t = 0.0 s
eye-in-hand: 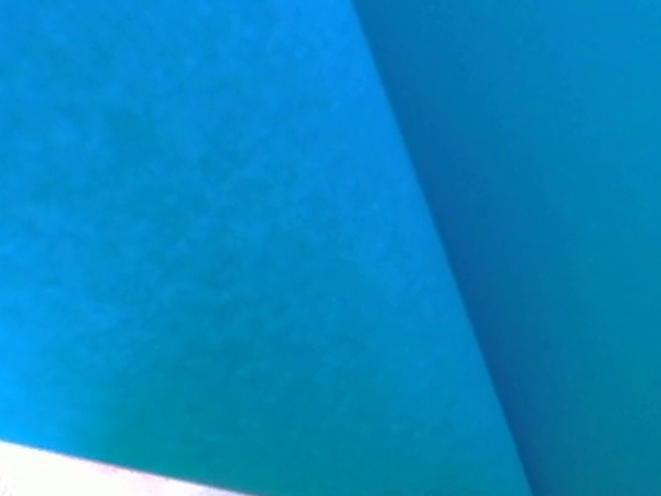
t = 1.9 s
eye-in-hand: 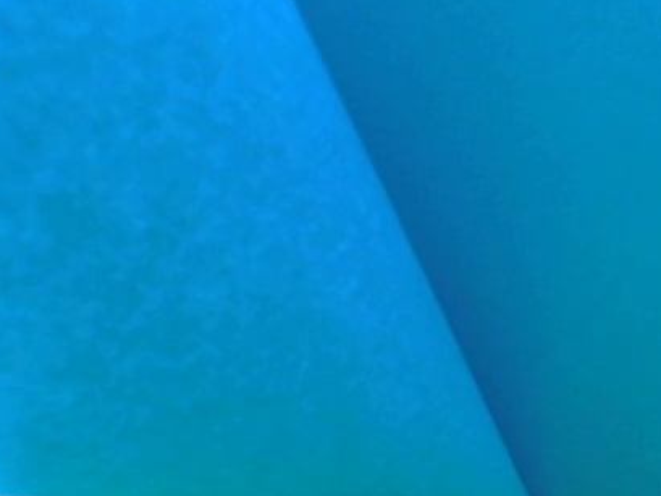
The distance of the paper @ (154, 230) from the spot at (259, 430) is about 21 millimeters.
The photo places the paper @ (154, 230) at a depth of 50 millimeters.
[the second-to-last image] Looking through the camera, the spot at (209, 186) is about 50 millimeters away.
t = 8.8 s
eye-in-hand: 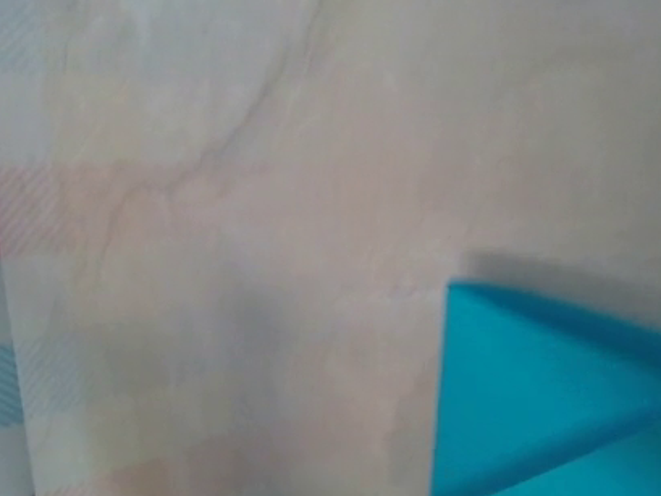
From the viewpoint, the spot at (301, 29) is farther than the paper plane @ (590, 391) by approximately 62 millimeters.
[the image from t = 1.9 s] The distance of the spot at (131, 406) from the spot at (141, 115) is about 25 millimeters.
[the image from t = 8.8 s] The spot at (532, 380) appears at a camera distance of 126 millimeters.
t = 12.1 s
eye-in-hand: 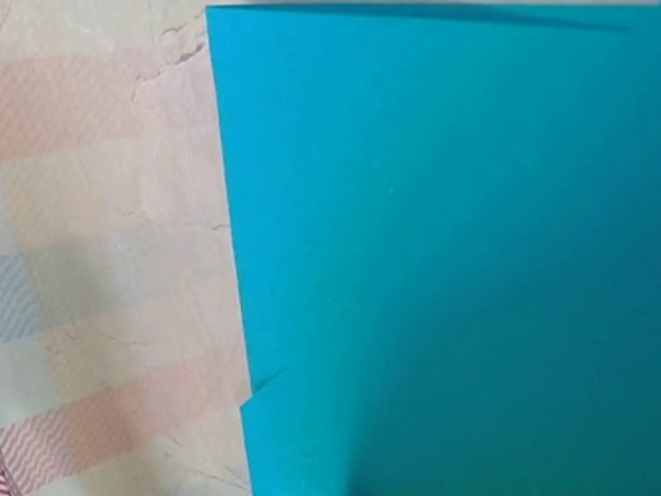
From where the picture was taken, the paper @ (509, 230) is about 58 millimeters away.
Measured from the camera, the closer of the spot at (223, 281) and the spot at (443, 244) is the spot at (443, 244).
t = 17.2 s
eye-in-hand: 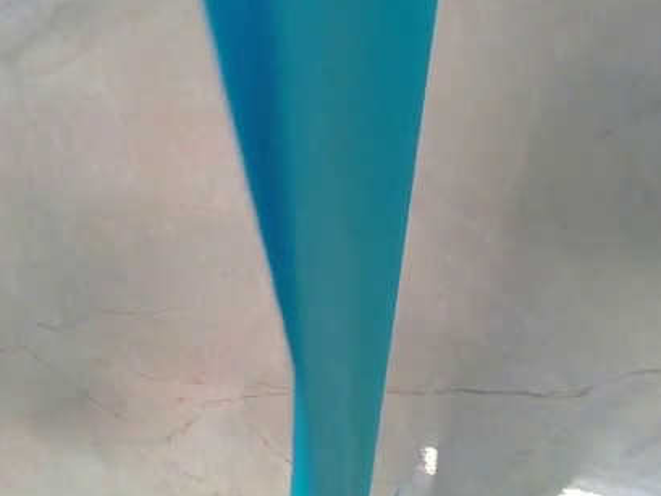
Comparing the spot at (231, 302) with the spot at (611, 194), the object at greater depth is the spot at (231, 302).
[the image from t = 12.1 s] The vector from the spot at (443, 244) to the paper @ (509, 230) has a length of 8 millimeters.
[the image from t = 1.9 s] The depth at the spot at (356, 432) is 60 millimeters.
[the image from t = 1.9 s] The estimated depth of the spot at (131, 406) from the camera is 55 millimeters.
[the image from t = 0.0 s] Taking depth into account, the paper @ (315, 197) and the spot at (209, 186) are 9 millimeters apart.
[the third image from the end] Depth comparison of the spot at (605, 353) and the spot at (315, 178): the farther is the spot at (315, 178).
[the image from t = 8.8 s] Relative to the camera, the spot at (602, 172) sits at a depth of 113 millimeters.
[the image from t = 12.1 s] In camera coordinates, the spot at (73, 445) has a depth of 275 millimeters.
